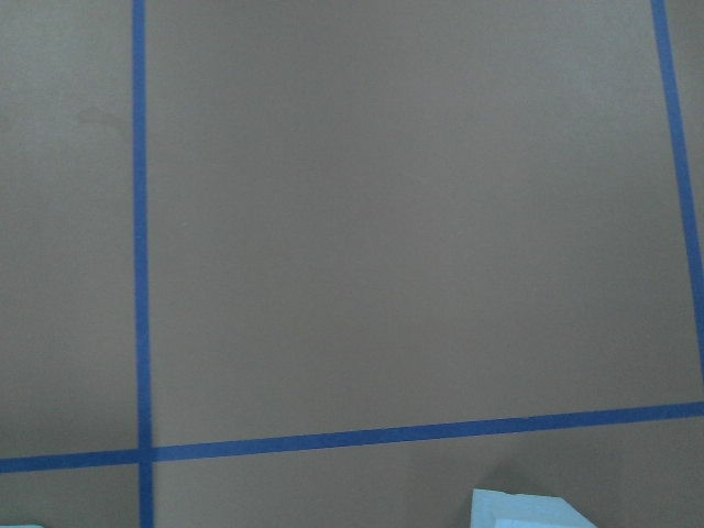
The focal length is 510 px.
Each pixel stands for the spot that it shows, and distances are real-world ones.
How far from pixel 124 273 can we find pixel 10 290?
0.09 m

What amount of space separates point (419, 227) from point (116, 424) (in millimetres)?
262

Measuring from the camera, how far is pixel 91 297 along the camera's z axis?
37.6 centimetres

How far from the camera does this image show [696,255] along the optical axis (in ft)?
1.22

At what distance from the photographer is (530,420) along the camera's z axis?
0.36 metres

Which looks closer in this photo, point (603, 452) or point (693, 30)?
point (603, 452)

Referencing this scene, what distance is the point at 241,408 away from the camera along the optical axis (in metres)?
0.37

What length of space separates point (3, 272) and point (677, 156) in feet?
1.67

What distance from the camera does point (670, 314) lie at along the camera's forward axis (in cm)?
36.7

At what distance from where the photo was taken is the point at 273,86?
38.9 centimetres

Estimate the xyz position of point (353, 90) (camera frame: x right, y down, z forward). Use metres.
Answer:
(0.001, -0.133, 0.388)

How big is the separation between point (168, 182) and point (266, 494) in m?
0.24

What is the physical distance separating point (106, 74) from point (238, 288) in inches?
7.74

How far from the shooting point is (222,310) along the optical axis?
373 millimetres

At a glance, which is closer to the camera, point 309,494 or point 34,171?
point 309,494

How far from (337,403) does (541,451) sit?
0.486 feet

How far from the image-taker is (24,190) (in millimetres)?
385

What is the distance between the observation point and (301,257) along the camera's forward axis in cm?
37.6

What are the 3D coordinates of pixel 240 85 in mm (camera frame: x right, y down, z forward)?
(-85, -138, 390)

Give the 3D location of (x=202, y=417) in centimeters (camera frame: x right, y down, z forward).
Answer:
(-10.7, 10.9, 36.6)

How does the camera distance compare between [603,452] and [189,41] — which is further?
[189,41]
